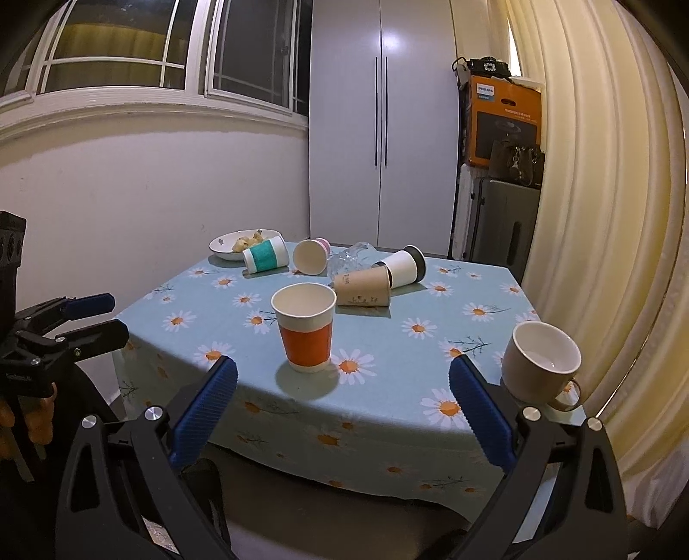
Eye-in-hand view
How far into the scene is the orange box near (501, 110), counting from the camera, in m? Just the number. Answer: 0.984
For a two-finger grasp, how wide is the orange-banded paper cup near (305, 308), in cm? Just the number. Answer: 5.8
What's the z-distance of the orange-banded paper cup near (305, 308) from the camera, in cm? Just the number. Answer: 30.6
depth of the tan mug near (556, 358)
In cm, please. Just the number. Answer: 23.8
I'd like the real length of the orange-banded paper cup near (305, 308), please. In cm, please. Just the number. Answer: 10.7
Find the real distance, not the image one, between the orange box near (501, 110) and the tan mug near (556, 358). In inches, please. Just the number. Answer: 55.2
